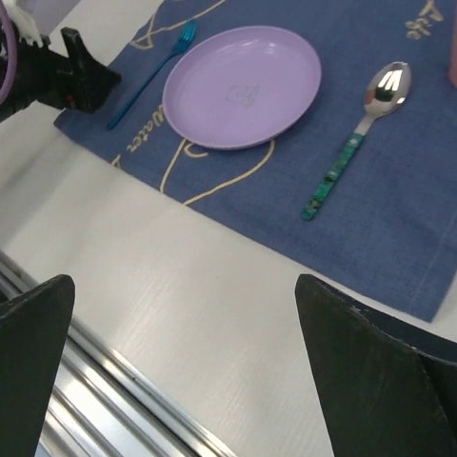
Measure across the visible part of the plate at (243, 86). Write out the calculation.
Real size ~ 19.9 cm
Edges: (164, 107), (320, 68)
Size in pixels = sqrt((320 - 164)**2 + (107 - 68)**2) = 161 px
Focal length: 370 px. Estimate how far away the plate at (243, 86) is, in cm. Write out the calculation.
Depth = focal length * real size / size in pixels = 370 * 19.9 / 161 = 45.7 cm
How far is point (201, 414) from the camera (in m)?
0.35
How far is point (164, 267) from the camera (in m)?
0.42
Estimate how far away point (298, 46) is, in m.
0.48
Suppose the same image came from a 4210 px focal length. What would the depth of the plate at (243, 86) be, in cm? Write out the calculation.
Depth = focal length * real size / size in pixels = 4210 * 19.9 / 161 = 520.4 cm
